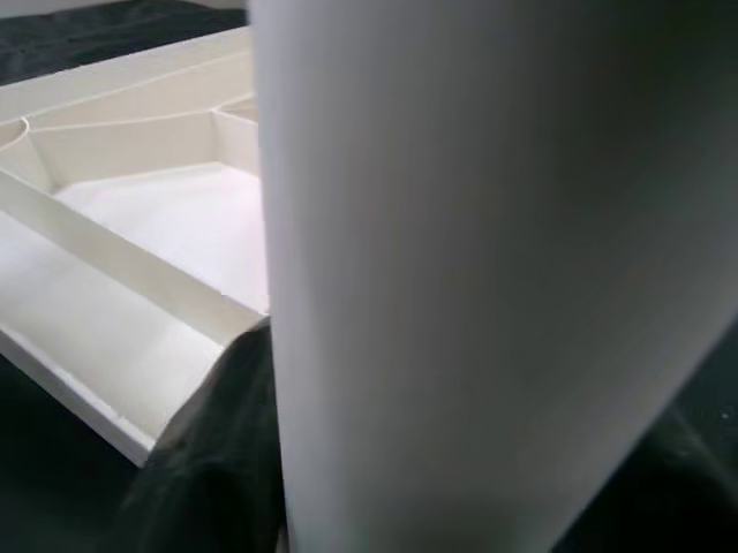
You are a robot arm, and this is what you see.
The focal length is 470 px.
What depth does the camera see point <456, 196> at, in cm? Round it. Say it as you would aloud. five centimetres
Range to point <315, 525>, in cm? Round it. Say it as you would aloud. six centimetres
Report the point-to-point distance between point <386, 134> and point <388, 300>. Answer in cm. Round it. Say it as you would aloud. two centimetres
